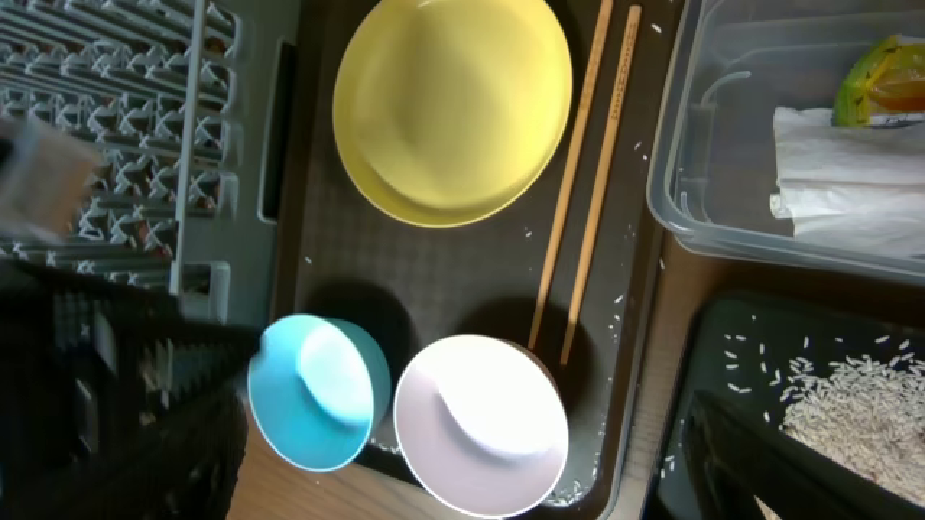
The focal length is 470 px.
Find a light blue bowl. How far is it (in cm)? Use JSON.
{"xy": [320, 382], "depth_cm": 40.3}
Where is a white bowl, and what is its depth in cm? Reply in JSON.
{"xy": [480, 412], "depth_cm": 33.9}
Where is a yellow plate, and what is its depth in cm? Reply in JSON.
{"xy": [454, 87], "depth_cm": 35.0}
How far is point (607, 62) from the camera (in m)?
0.309
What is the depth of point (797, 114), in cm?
26.0
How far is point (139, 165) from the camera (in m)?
0.467
